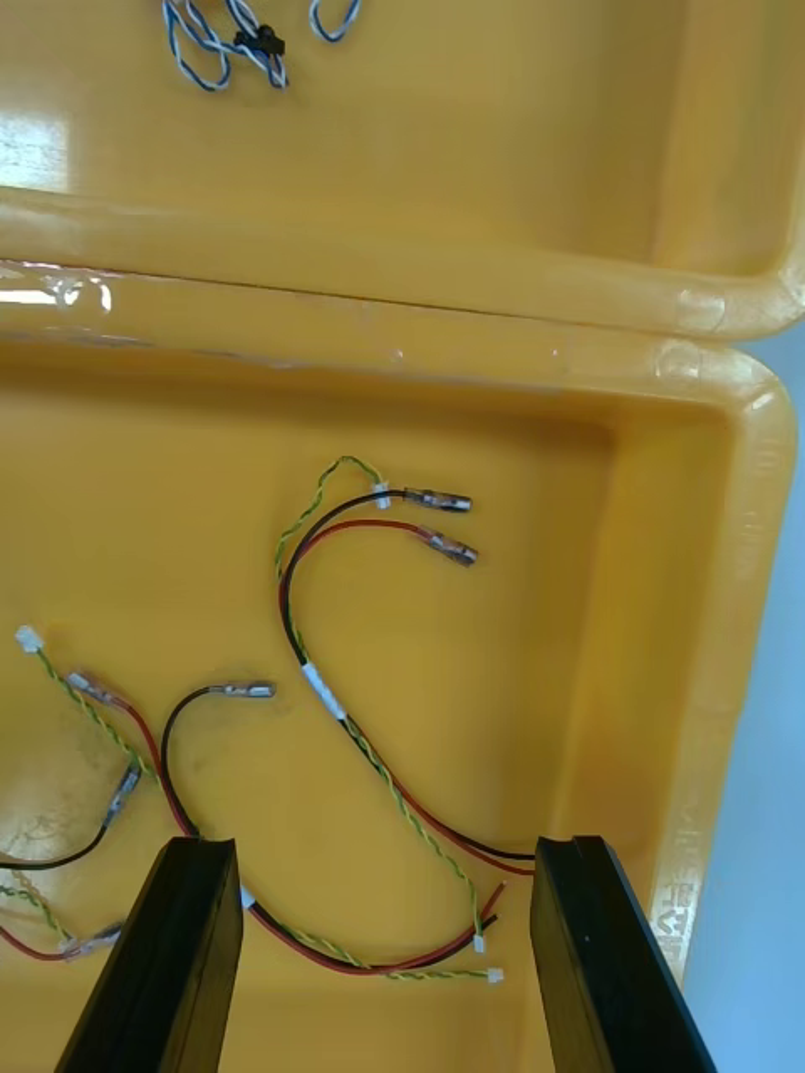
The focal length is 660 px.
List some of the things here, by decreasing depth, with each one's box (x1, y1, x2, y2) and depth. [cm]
1. red black wire harness: [278, 490, 533, 877]; 24.8 cm
2. yellow plastic tray: [0, 263, 795, 1073]; 23.2 cm
3. yellow plastic tray: [0, 0, 805, 339]; 20.8 cm
4. blue white twisted cable: [309, 0, 362, 44]; 19.4 cm

